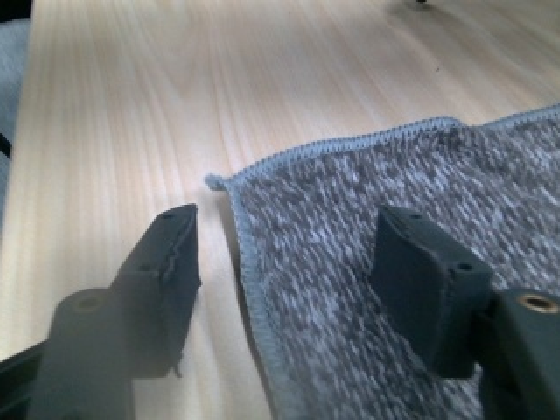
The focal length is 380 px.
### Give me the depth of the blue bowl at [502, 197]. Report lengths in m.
I can't spot any blue bowl.

